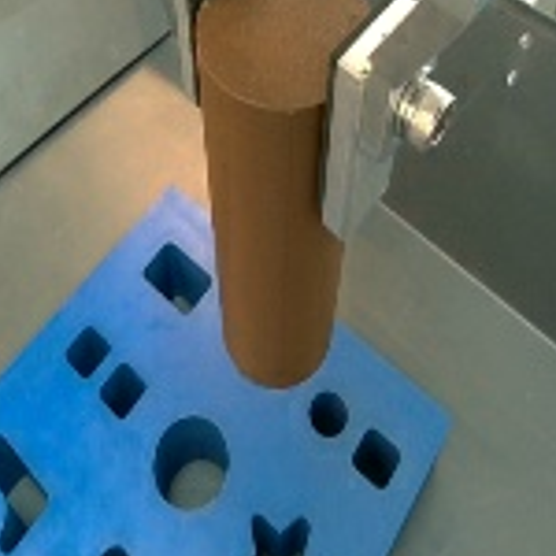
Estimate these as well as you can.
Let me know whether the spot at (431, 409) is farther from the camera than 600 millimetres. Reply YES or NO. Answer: NO
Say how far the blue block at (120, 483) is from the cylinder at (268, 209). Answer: approx. 229 millimetres
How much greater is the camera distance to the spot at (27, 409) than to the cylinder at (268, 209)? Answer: approx. 206 millimetres
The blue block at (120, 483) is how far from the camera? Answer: approx. 325 millimetres
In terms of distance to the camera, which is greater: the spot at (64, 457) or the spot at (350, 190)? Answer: the spot at (64, 457)
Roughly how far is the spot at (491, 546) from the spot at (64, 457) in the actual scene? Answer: approx. 261 millimetres
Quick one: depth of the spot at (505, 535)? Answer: approx. 368 millimetres
